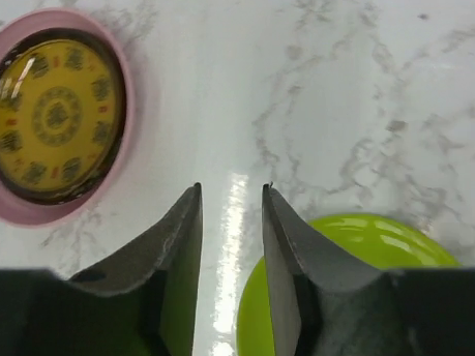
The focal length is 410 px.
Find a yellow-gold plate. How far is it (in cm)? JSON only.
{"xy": [54, 114], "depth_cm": 36.3}
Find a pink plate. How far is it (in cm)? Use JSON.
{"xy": [7, 206], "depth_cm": 36.2}
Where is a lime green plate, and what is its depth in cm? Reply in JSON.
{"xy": [387, 243], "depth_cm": 27.0}
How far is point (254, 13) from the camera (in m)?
0.332
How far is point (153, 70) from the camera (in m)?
0.356
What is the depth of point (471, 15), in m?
0.280
